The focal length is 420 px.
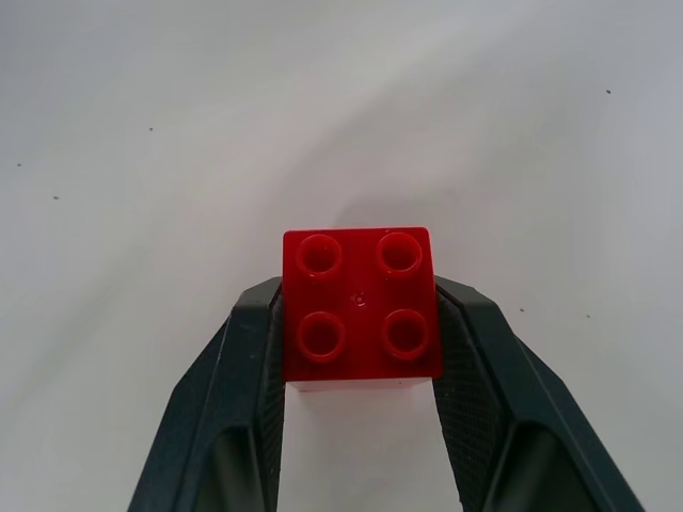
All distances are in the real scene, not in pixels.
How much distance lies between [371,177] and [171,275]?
2.69 inches

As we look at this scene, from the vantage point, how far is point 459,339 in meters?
0.072

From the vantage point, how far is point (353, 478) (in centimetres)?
7.8

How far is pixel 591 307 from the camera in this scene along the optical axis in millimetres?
117

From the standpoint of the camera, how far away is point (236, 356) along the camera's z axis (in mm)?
66

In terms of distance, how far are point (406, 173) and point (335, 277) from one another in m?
0.064

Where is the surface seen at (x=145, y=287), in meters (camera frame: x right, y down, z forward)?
(-0.055, 0.010, 0.122)

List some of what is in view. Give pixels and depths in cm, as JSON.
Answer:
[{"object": "red cube", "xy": [361, 303], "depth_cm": 8.4}]

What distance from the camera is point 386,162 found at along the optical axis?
138mm

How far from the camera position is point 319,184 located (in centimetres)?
13.5

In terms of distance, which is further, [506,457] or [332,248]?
[332,248]

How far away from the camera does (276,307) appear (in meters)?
0.080

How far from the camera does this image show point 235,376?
63 millimetres

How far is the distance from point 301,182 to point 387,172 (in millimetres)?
28

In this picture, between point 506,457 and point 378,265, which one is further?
point 378,265

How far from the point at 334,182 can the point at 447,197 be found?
0.036 metres

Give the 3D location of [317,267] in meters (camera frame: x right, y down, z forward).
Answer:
(-0.004, 0.003, 0.087)

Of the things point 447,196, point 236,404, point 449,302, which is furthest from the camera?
point 447,196
